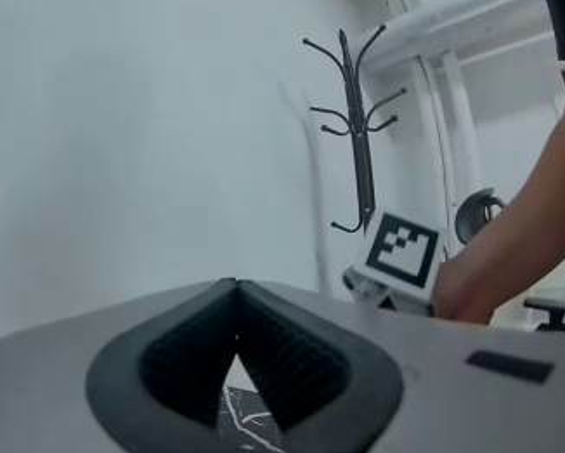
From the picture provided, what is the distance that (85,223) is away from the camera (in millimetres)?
478

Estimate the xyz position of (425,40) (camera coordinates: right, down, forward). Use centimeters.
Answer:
(89.0, -100.7, 121.1)

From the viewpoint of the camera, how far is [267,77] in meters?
0.870

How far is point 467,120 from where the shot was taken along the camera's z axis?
1294mm

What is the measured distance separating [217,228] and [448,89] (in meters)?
1.613

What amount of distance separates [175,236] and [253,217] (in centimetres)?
26.9

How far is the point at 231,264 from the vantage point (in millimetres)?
776

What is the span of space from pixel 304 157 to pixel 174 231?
608 mm

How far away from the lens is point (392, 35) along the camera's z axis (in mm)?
1207

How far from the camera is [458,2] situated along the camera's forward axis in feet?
2.977

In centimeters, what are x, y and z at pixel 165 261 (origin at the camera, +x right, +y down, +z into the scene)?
(-28.5, 9.6, 62.4)

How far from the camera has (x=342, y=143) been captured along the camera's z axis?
4.141 ft

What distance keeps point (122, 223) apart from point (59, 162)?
0.196m

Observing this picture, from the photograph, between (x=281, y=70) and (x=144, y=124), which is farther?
(x=281, y=70)

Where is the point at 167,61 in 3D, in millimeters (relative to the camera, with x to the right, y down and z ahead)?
(-314, -447, 576)

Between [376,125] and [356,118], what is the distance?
3.005 ft

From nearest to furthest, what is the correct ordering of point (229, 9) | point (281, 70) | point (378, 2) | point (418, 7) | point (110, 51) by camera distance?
point (110, 51), point (229, 9), point (281, 70), point (418, 7), point (378, 2)

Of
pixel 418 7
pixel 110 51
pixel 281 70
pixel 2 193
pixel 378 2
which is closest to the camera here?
pixel 2 193

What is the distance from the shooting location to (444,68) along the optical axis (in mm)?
1328

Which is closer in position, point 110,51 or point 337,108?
point 110,51

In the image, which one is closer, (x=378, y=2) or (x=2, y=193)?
(x=2, y=193)

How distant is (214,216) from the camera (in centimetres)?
72.3

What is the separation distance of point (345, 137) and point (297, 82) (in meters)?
0.416
